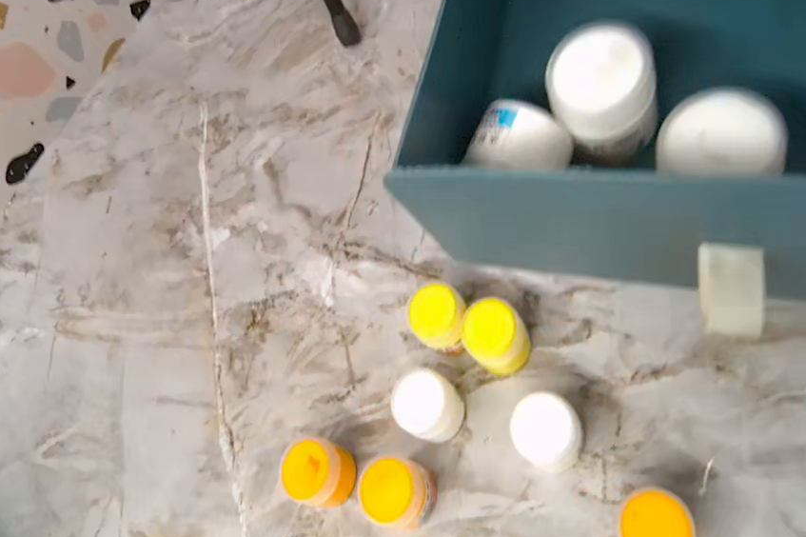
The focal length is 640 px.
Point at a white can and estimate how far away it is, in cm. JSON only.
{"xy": [599, 68], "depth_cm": 20.4}
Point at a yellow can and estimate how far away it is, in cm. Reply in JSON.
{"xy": [498, 342], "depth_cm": 34.4}
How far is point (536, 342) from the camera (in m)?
0.372
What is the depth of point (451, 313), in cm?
36.1
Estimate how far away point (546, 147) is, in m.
0.209
